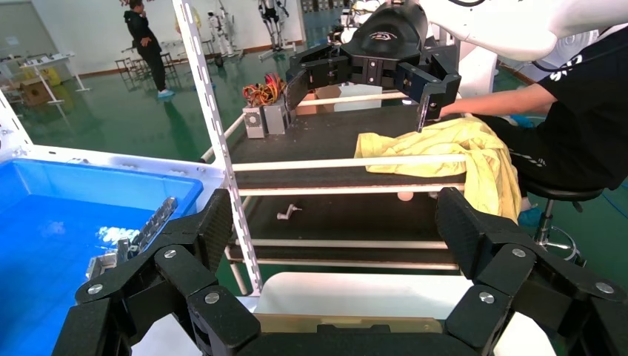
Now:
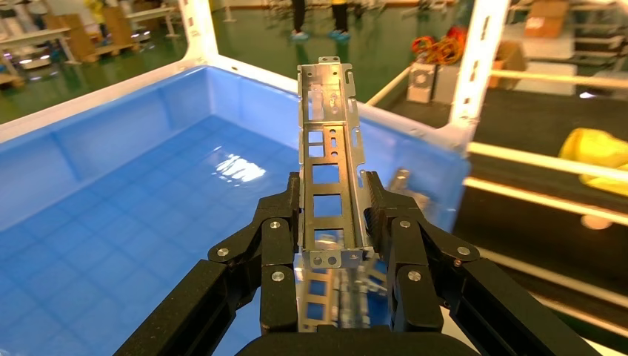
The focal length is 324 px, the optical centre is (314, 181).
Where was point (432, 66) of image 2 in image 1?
[257, 108]
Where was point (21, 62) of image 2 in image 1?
out of view
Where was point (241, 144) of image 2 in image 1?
[56, 210]
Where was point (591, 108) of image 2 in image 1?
[376, 117]
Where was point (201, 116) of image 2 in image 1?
[18, 198]
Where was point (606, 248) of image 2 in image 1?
[415, 212]
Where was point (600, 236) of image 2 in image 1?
[410, 205]
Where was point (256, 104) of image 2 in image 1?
[63, 179]
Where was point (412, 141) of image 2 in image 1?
[169, 178]
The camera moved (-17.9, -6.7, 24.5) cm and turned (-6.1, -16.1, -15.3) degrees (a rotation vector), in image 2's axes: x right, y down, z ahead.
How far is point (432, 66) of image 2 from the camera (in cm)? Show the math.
In image 1: (257, 108)
Lens distortion: small
Without the rotation = (257, 108) rotated by (6.1, 16.1, 15.3) degrees = (374, 70)
Shift in x = 374 - 432 = -58 px
Pixels from centre = 374 - 314 = 60 px
Depth = (focal length × move right - pixels from centre × move ahead) / shift = (324 × (-17.9) - 60 × 24.5) / (-58) = (-5799.6 - 1470) / (-58) = -7269.6 / (-58) = 125.3 cm
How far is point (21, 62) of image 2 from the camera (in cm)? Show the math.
In image 1: out of view, so can't triangulate
Depth by eye ≈ 376.9 cm
